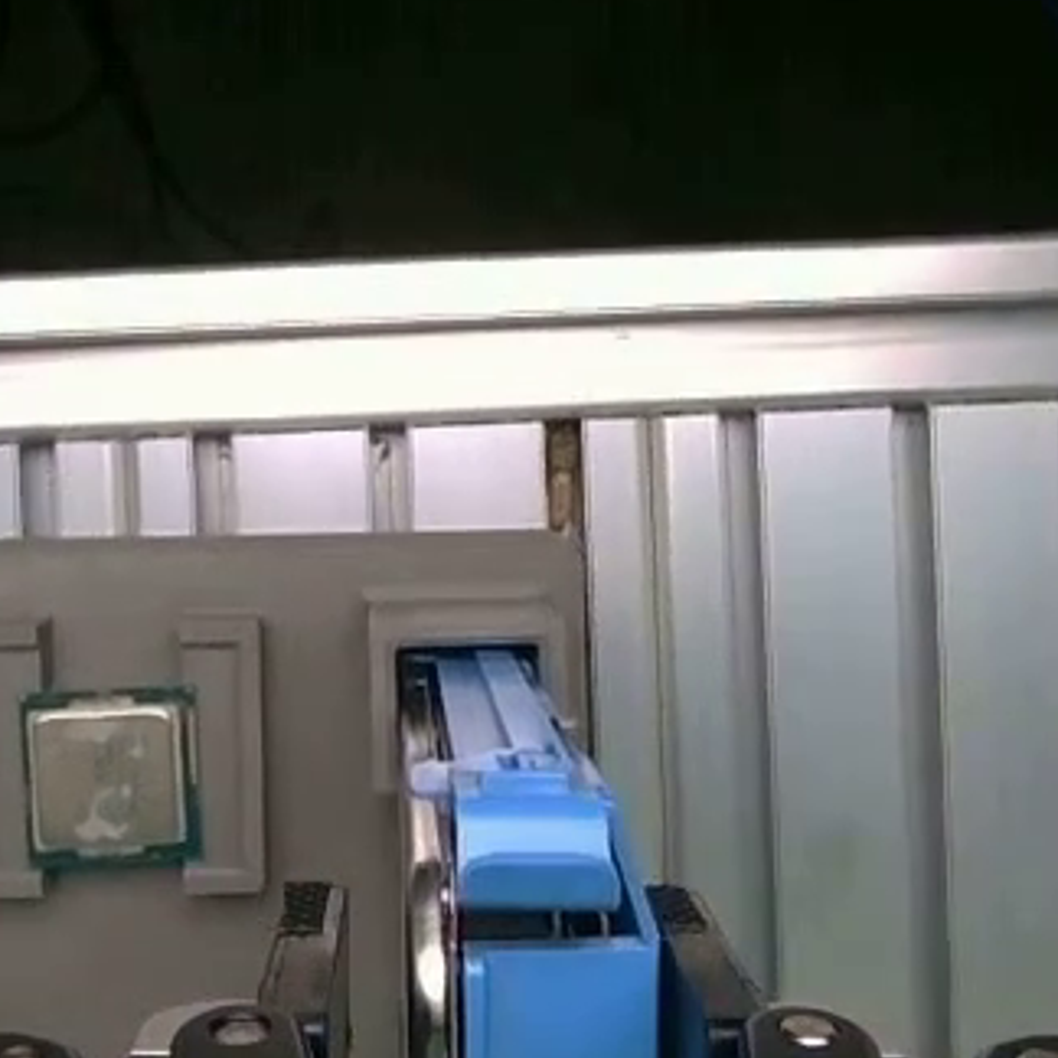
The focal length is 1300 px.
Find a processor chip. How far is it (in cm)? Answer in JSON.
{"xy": [112, 778], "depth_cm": 27.2}
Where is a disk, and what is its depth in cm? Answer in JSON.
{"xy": [533, 860], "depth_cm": 13.3}
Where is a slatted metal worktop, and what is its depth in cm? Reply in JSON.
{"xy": [1004, 713], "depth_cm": 29.7}
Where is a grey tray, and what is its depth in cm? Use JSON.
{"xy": [285, 582], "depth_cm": 28.5}
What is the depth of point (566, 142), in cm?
113.8
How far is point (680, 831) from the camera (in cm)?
29.5
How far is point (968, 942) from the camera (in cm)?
29.6
